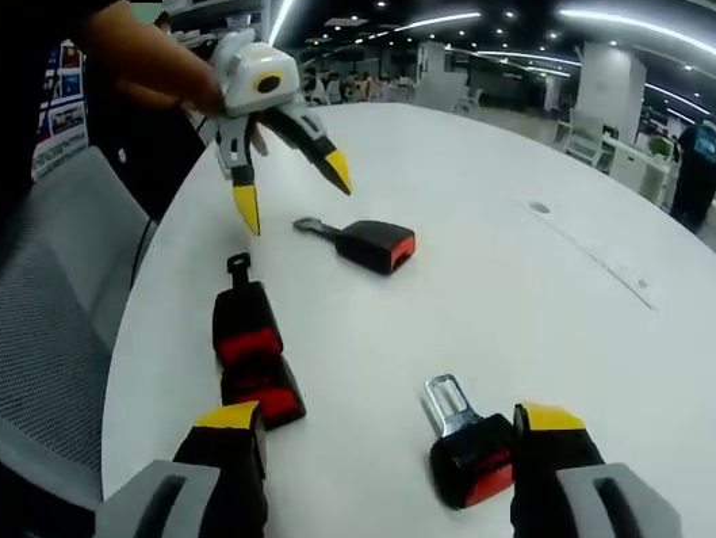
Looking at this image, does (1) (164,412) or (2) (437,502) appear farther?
(1) (164,412)

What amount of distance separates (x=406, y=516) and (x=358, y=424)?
71 millimetres

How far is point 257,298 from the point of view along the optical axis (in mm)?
226

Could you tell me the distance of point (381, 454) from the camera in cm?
15.2

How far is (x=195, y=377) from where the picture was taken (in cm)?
19.5

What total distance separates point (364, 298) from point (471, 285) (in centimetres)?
11.2

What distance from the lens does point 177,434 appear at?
15.4 centimetres

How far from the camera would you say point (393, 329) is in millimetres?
236

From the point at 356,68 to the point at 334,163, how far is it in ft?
18.312

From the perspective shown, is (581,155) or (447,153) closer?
(447,153)

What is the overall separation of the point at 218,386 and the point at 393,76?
5.581m

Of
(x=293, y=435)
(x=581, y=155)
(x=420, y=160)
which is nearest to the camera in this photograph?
(x=293, y=435)

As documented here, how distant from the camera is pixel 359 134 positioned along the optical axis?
79.6cm

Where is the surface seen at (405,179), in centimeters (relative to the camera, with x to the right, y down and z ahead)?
(8.4, -16.3, 50.0)

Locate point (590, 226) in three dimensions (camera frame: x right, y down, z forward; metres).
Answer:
(0.397, -0.081, 0.371)

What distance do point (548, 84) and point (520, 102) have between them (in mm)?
645

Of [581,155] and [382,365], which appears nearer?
[382,365]

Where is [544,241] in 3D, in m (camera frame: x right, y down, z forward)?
(0.270, -0.044, 0.354)

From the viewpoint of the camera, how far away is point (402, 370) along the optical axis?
20.3cm

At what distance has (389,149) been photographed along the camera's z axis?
2.142 ft

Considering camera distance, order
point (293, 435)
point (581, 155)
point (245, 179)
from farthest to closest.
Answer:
point (581, 155) → point (245, 179) → point (293, 435)

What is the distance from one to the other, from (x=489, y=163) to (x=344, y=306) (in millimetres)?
526

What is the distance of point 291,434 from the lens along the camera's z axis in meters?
0.163
